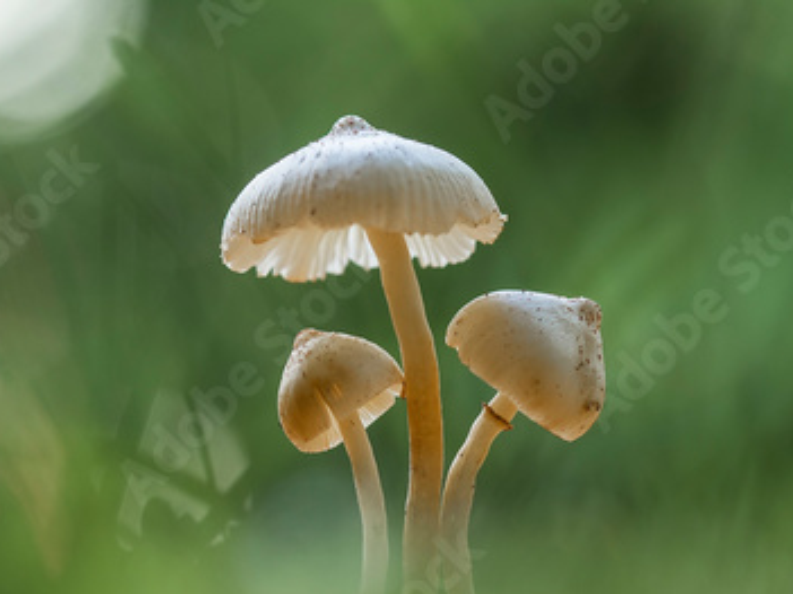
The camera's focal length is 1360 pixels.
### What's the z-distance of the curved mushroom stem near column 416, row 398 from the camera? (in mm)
Approx. 159 mm.

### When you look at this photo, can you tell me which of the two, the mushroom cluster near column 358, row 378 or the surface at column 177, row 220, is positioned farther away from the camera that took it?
The surface at column 177, row 220.

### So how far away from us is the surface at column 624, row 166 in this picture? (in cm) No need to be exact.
Approx. 20 cm.

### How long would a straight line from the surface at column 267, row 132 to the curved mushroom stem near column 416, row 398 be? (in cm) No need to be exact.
Approx. 9 cm.

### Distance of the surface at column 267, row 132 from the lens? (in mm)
Approx. 230 mm.

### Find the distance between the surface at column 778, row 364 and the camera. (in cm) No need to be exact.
Approx. 16 cm.

